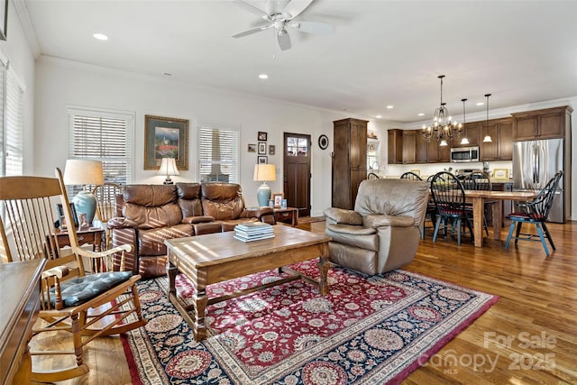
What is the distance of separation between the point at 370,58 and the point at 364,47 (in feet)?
1.23

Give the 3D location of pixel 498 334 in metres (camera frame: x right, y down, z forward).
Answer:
(1.44, 0.97, 1.94)

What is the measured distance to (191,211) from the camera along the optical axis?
12.9 ft

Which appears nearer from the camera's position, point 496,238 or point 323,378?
point 323,378

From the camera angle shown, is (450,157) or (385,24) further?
(450,157)

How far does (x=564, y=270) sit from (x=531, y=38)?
2.73 metres

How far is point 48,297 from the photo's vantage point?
1.50 m

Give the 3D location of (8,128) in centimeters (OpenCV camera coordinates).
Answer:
(-281, -64, 285)

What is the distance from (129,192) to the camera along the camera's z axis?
3617 millimetres

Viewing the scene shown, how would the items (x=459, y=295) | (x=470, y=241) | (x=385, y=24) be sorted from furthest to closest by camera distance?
(x=470, y=241) → (x=385, y=24) → (x=459, y=295)

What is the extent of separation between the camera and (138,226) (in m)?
3.25

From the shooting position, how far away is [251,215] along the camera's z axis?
4176 mm

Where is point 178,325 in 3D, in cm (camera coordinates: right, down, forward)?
(-79, 96, 205)

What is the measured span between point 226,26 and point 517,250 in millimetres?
4824

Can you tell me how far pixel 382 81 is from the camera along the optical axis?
504 centimetres

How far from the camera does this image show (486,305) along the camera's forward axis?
2348mm

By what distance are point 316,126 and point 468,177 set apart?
11.6ft

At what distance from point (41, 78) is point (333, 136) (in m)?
5.84

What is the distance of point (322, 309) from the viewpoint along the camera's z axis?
227cm

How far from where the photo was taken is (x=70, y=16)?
9.80ft

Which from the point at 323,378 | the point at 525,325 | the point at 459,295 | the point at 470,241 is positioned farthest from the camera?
the point at 470,241

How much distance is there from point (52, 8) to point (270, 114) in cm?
399

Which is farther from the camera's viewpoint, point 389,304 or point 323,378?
point 389,304
